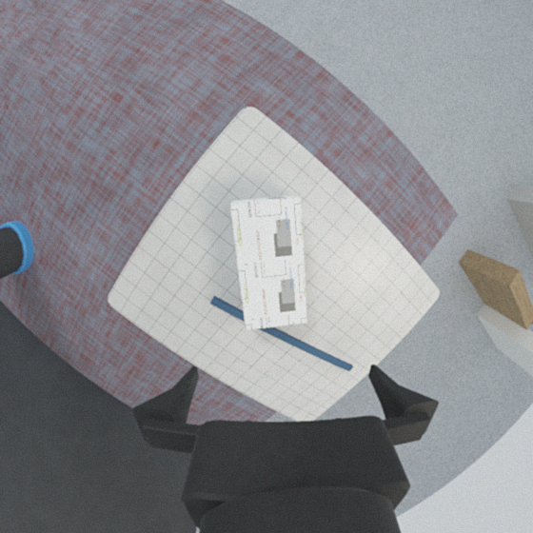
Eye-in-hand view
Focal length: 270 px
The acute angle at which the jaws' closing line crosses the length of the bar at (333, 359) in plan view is 32°.
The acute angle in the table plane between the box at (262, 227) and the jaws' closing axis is 85°.
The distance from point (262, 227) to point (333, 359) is 260 mm.
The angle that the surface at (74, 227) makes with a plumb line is 90°.
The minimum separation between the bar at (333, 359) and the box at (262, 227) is 5 mm.
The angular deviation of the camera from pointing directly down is 17°.
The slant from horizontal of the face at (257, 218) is 0°.
